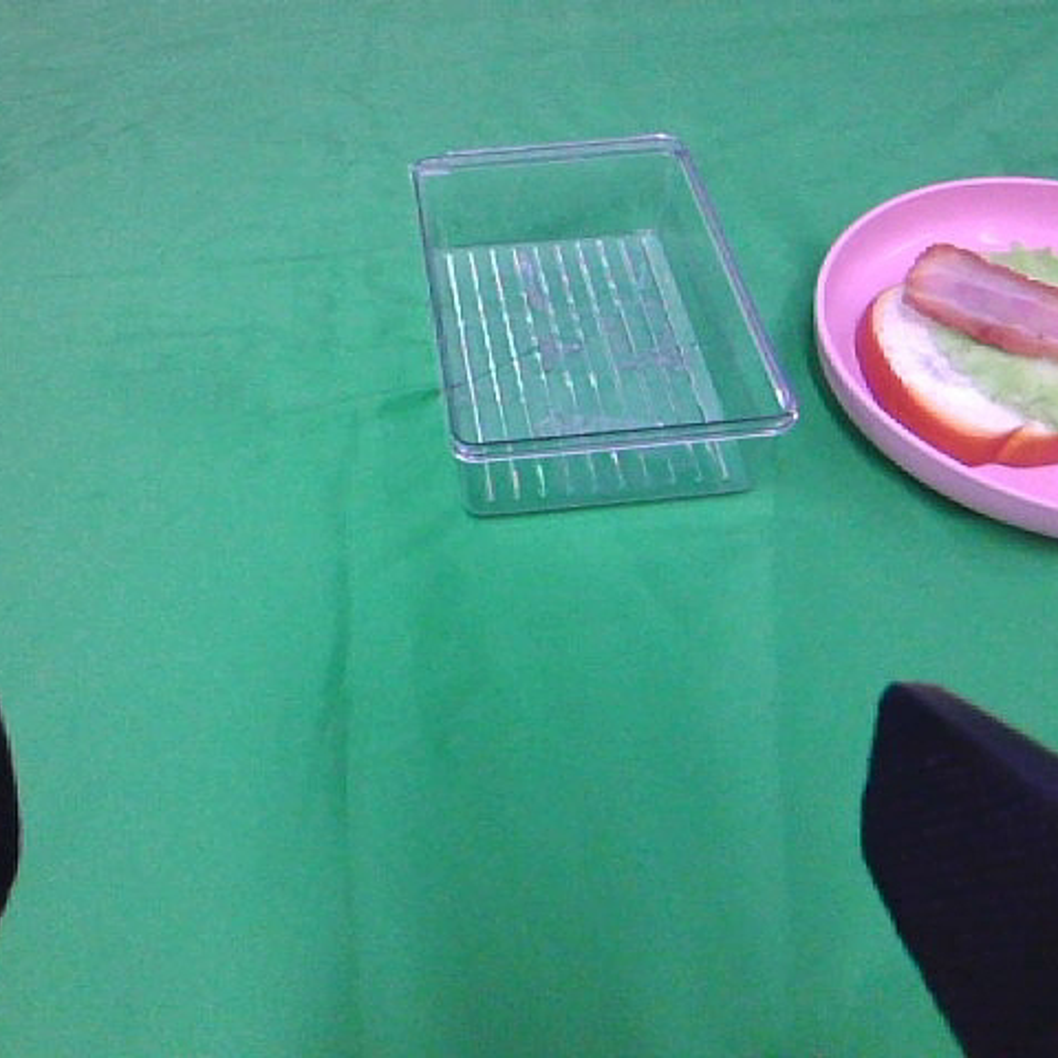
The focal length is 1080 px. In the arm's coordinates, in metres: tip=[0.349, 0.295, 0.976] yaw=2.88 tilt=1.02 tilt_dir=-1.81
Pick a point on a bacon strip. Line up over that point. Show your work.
Bacon strip: at (1019, 314)
Going straight down, the gripper lands: below the image
Error right in the image ≈ 0.249 m
Error up in the image ≈ 0.293 m
Image right, in the arm's axes = (cos(yaw), sin(yaw)) = (cos(2.88), sin(2.88)) = (-0.966, 0.259)
Image up, in the arm's axes = (-sin(yaw), cos(yaw)) = (-0.259, -0.966)
Move = error right × image right + error up × image up = 0.249 × (-0.966, 0.259) + 0.293 × (-0.259, -0.966) = (-0.316, -0.219) m
Goal = tip + move = (0.349, 0.295) + (-0.316, -0.219) = (0.033, 0.076) m
Length of the move = √((-0.316)² + (-0.219)²) = 0.384 m
Already lined up (within 0.02 m)? 0.384 ≥ 0.02, so no
